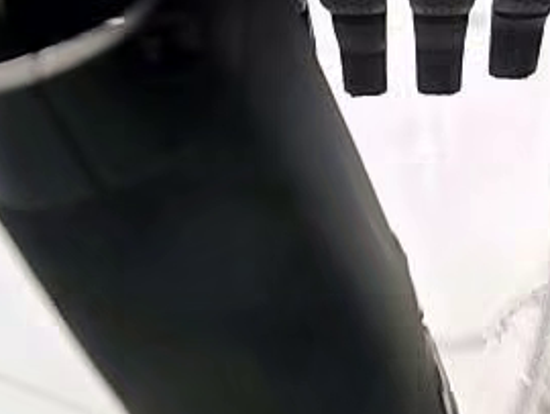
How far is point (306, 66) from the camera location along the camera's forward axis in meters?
0.061

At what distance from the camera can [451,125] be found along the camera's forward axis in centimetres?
65.5

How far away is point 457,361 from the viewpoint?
22.87 inches

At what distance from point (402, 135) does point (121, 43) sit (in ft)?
2.084

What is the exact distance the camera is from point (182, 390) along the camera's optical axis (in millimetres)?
68

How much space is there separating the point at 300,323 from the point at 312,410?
0.012 m

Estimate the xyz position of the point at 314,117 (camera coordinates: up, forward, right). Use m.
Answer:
(0.009, 0.061, 0.004)

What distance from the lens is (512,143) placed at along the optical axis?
63.1 cm

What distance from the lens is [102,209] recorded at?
0.187 feet

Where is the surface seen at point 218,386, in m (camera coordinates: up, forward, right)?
(-0.018, 0.067, -0.005)

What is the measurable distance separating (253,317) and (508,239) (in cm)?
58.9

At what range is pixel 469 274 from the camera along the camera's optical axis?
23.69 inches

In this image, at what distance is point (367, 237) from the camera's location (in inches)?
2.71

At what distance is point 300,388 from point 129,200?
1.08 inches

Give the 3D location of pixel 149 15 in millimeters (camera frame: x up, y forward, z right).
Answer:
(16, 52, -10)

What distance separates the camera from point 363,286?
2.66 inches

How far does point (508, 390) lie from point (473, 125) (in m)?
0.273
